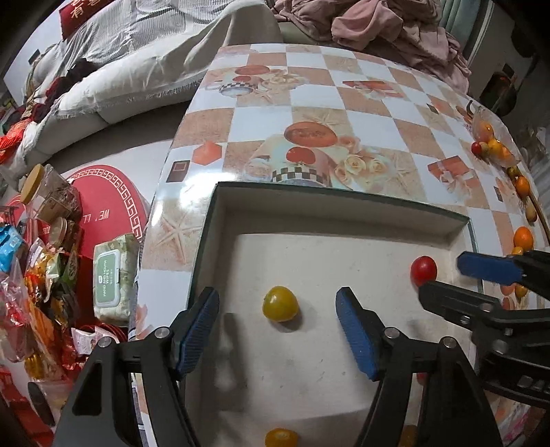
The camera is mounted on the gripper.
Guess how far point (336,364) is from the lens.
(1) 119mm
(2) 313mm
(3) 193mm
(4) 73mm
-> (1) 119mm
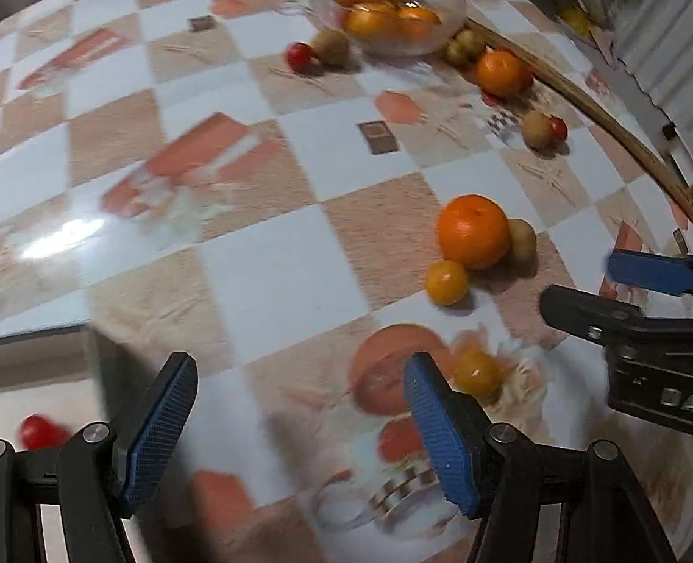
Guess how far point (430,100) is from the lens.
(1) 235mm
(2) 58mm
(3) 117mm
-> (1) 235mm
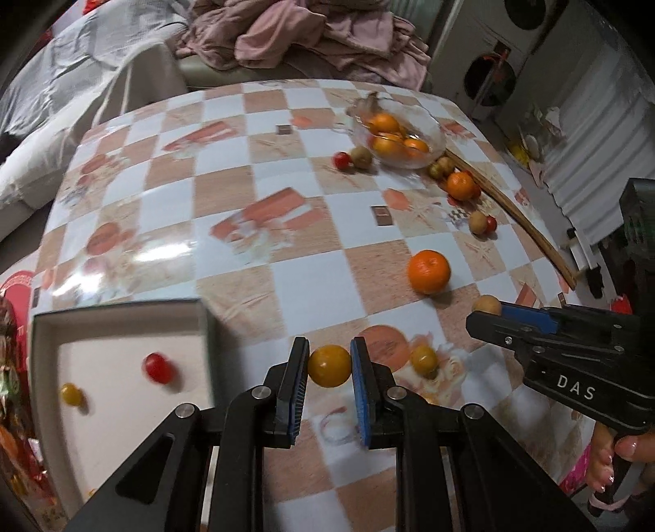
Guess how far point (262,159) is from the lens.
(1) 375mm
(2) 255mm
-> (2) 255mm
